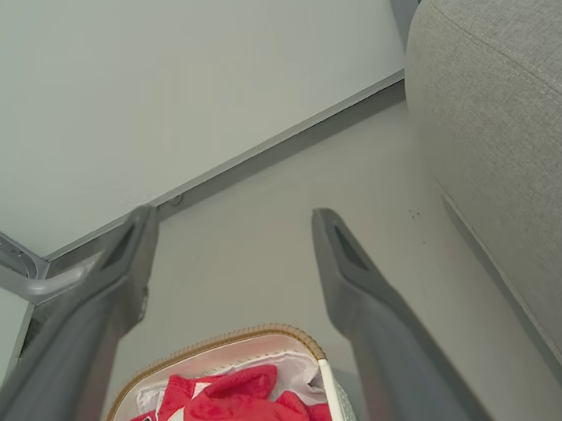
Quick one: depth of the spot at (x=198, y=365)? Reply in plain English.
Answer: Approximately 48.1 cm.
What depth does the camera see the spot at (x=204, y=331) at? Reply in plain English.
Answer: Maybe 66.2 cm.
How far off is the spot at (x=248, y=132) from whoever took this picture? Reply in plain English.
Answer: Estimated at 75.4 cm.
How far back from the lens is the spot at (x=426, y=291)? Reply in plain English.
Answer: Maybe 55.3 cm.
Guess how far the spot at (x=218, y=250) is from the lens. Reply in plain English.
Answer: The camera is 75.9 cm from the spot at (x=218, y=250).
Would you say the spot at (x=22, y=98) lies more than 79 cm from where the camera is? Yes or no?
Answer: No
